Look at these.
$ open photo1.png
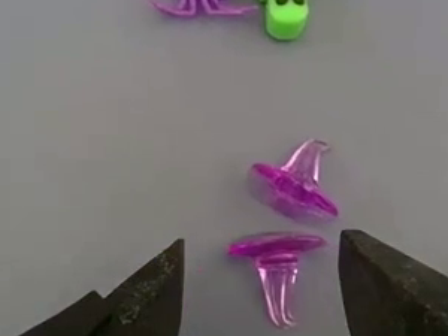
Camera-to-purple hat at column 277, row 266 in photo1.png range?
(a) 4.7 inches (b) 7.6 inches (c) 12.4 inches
a
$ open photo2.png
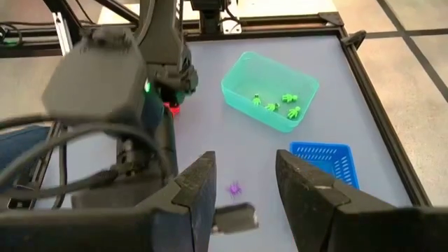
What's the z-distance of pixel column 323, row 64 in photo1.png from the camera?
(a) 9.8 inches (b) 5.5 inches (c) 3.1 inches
b
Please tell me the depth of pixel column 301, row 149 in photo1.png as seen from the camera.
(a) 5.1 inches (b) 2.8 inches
a
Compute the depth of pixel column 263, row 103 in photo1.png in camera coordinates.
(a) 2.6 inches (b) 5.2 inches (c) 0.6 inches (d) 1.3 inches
b
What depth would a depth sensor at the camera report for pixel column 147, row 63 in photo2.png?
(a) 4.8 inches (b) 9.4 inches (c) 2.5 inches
b
